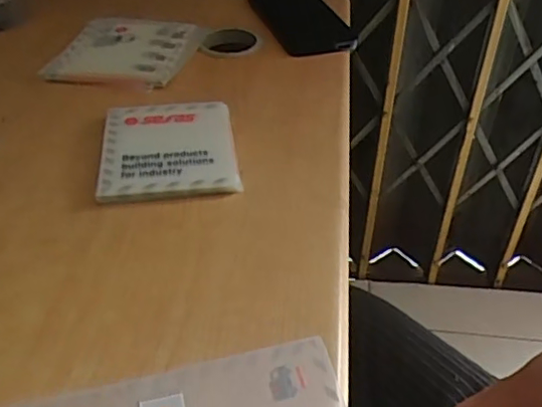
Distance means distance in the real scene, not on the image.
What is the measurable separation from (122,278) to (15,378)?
0.077 metres

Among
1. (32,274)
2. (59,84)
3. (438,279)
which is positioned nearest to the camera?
(32,274)

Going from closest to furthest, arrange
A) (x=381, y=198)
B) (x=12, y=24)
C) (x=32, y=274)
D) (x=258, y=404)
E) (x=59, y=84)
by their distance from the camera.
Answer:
(x=258, y=404) → (x=32, y=274) → (x=59, y=84) → (x=12, y=24) → (x=381, y=198)

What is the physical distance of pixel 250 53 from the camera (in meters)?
0.558

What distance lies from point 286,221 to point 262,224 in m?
0.016

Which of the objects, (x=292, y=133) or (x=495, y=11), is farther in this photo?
(x=495, y=11)

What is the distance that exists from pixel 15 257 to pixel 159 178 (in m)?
0.104

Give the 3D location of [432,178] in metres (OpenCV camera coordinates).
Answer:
(0.330, -0.051, 1.168)

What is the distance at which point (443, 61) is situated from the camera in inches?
39.42

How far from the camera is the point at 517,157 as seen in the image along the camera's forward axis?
3.679 feet

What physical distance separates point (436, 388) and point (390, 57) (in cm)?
65.4

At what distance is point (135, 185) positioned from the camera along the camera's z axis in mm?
391

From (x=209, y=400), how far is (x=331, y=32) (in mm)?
577

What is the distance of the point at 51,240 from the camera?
1.210 ft

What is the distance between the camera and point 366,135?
1.107m

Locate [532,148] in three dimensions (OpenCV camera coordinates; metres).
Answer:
(0.506, -0.107, 1.105)

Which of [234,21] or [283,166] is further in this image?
[234,21]

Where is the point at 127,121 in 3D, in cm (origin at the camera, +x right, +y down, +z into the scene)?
(-11.2, -6.5, 45.1)

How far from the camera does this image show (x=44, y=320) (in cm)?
32.2

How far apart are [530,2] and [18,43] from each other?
887mm

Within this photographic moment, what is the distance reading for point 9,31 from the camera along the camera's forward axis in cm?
58.2

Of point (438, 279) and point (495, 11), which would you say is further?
point (438, 279)

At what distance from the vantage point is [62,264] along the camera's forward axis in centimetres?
35.4
